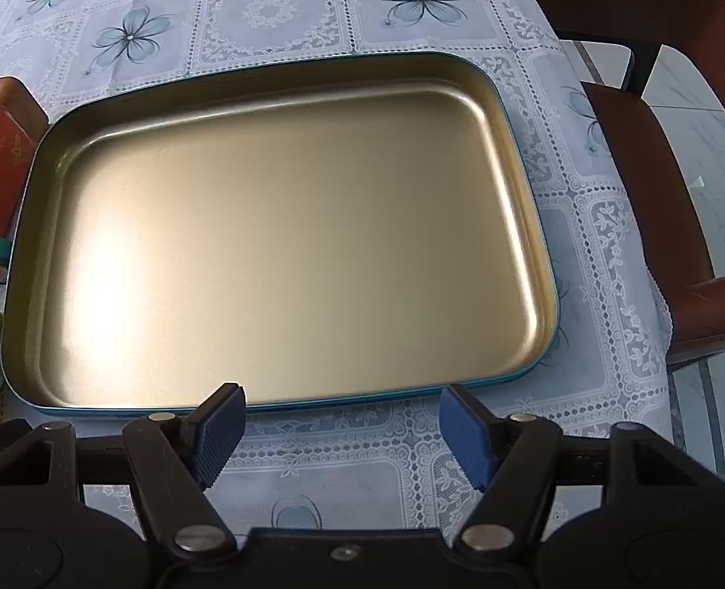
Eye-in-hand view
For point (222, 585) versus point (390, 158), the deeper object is point (390, 158).
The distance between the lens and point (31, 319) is 9.8 inches.
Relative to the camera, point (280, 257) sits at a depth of 10.7 inches.
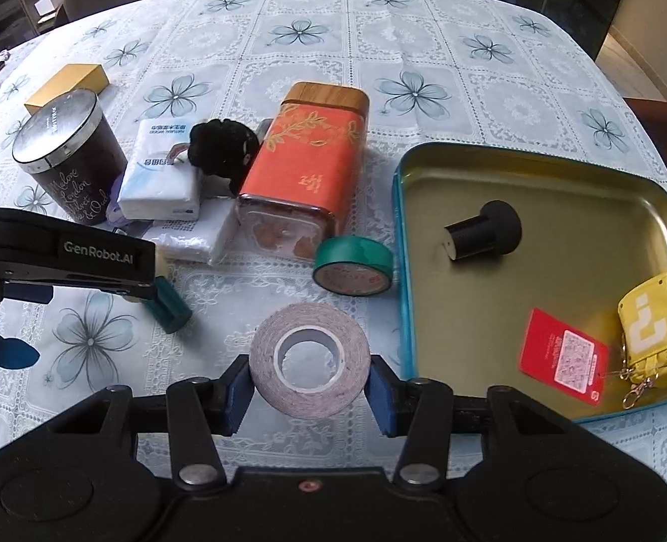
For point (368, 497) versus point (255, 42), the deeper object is point (255, 42).
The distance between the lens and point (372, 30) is 16.1 inches.
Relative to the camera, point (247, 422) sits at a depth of 8.3 inches.
